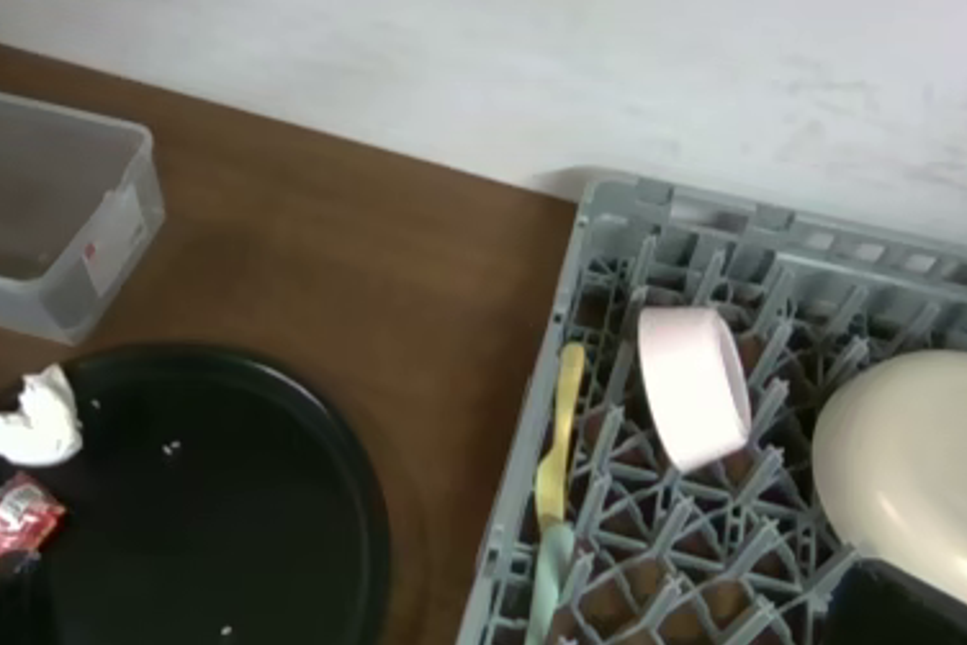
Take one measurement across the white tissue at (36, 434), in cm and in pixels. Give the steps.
Real span ~ 5.4 cm
Edges: (19, 400), (51, 464)
Span in pixels = sqrt((51 - 19)**2 + (464 - 400)**2) = 72 px
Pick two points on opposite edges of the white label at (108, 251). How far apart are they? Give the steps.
Real span ~ 8.5 cm
Edges: (93, 285), (136, 195)
Span in pixels = sqrt((136 - 93)**2 + (285 - 195)**2) = 100 px
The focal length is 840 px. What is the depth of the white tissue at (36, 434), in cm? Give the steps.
Distance = focal length * real span / span in pixels = 840 * 5.4 / 72 = 63.0 cm
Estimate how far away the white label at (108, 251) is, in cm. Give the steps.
Distance = focal length * real span / span in pixels = 840 * 8.5 / 100 = 71.4 cm
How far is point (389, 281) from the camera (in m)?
0.747
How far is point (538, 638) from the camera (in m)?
0.533
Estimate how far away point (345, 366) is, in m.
0.692
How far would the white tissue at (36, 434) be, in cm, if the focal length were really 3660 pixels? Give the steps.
Distance = focal length * real span / span in pixels = 3660 * 5.4 / 72 = 274.5 cm
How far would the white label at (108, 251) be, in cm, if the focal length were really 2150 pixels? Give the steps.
Distance = focal length * real span / span in pixels = 2150 * 8.5 / 100 = 182.8 cm
